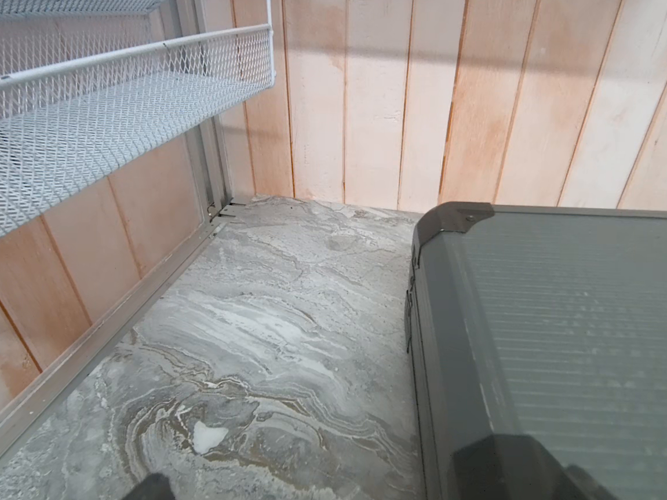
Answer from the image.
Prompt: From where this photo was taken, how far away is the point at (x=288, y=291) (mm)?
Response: 343

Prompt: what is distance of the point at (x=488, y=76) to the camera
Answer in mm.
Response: 379

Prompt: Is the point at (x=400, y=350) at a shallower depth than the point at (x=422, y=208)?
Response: yep

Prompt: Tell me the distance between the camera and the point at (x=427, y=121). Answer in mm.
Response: 417

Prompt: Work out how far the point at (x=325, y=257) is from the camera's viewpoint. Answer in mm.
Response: 383

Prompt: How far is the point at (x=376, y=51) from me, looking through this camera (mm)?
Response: 392

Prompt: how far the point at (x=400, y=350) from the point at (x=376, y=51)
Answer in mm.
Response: 276

